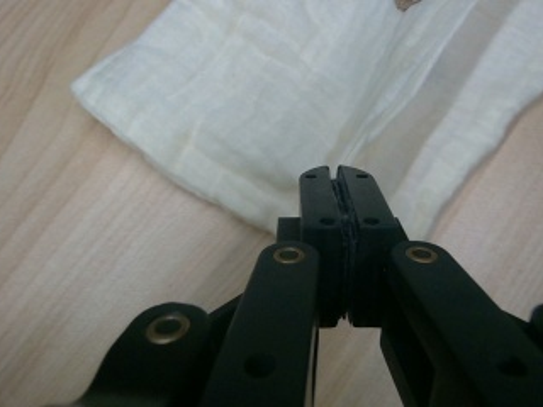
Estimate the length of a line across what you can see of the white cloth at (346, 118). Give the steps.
True span ≈ 17.2 cm
Opposite edges: (99, 118), (511, 118)
Span in pixels = 511 - 99 = 412 px
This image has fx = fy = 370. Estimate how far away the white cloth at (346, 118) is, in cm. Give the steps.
Depth = focal length × true span / span in pixels = 370 × 17.2 / 412 = 15.4 cm
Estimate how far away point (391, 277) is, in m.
0.076
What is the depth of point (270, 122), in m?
0.152
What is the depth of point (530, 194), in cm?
14.4
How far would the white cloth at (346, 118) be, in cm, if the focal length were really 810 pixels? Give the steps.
Depth = focal length × true span / span in pixels = 810 × 17.2 / 412 = 33.8 cm
